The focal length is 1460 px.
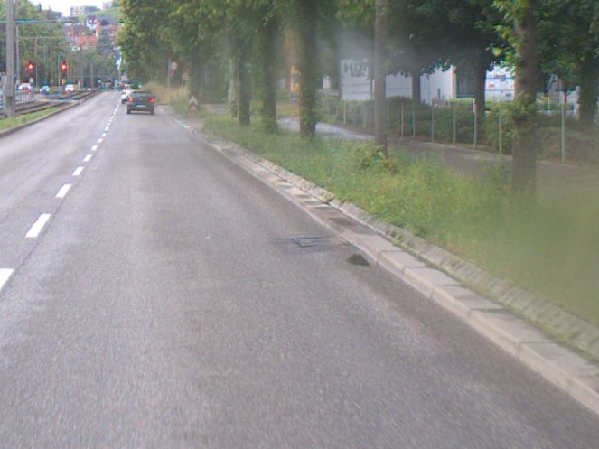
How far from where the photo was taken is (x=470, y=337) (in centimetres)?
953

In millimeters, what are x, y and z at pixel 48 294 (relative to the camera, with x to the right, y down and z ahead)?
(-1924, 508, 11129)

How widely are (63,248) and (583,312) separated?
659 cm

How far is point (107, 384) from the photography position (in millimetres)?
7848

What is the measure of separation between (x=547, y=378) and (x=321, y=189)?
1278cm

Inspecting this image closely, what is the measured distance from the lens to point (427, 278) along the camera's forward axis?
38.6 feet

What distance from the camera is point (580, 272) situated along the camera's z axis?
11.0 metres

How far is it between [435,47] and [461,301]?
3310 centimetres

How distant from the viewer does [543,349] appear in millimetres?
8522

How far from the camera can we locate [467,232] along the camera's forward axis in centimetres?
1308

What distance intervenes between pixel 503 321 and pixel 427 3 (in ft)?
105

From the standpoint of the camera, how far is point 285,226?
1711 centimetres

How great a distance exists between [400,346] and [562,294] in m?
1.37

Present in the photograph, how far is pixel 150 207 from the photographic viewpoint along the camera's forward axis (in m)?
19.3

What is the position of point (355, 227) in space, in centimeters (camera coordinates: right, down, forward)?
(60, 2, 1617)

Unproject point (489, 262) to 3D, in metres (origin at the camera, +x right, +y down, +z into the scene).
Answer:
(1.46, 0.27, 11.52)

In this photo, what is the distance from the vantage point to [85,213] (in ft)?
60.3

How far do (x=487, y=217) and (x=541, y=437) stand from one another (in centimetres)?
778
